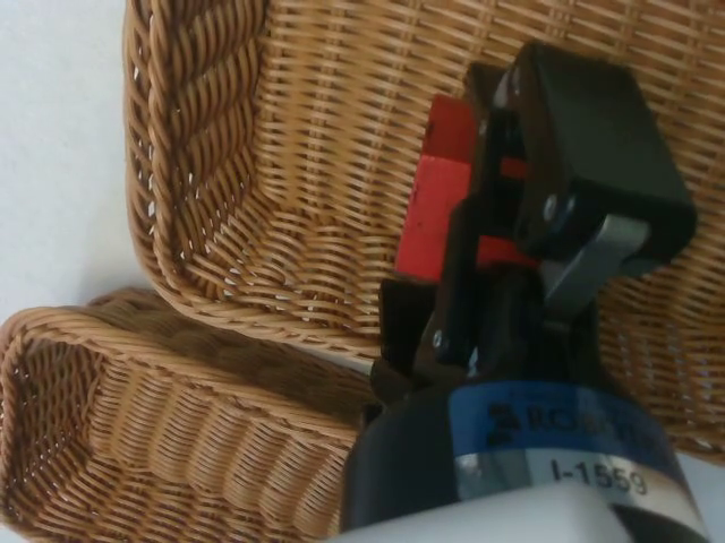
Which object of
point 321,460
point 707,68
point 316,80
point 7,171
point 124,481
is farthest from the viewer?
point 124,481

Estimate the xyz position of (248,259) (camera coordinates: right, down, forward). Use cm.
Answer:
(-4.9, -1.0, 29.1)

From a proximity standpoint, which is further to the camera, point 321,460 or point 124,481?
point 124,481

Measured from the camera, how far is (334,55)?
26.1cm

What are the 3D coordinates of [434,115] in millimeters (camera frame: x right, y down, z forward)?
(25, -59, 244)

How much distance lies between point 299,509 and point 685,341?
10.12 inches

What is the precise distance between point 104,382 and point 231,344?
10.0 centimetres

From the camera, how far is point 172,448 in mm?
424

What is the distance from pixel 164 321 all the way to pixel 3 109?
0.120 metres

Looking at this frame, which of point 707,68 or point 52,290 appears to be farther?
point 52,290

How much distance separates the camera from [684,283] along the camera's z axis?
0.960 ft

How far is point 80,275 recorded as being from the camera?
1.201 ft

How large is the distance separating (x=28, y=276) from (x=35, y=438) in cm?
9.1

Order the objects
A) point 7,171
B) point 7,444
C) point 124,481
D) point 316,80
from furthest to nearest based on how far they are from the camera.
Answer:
1. point 124,481
2. point 7,444
3. point 7,171
4. point 316,80

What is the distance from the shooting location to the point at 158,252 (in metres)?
0.263

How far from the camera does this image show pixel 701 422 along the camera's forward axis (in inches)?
11.18

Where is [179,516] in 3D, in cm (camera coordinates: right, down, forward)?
(-11.7, 14.7, 43.9)

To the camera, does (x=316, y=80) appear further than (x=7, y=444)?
No

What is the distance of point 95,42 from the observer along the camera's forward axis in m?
0.287

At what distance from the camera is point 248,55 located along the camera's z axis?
25.8cm

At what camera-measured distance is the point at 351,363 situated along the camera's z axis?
37.2cm

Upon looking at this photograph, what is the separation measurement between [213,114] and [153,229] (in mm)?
48

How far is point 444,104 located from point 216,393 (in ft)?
0.526
